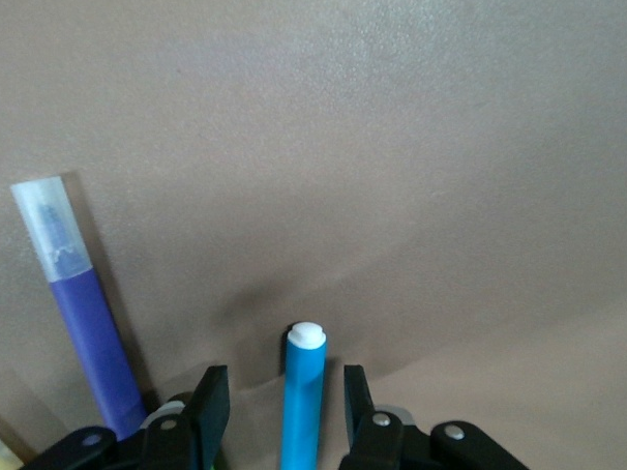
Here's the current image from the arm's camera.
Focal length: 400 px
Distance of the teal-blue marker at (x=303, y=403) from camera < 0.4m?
yes

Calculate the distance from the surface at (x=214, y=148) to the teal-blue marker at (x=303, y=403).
It comes to 0.104m.

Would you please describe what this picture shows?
A black two-fingered gripper is positioned around a light blue marker with a white end, with a purple pen with a translucent cap to its left on a plain beige-grey surface.

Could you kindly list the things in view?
Purple pen, blue marker, black gripper fingers, plain surface

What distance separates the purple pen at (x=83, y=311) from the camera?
Somewhere near 0.143m.

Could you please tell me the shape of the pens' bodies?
Long and cylindrical

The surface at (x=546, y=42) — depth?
The surface at (x=546, y=42) sits about 0.149m away.

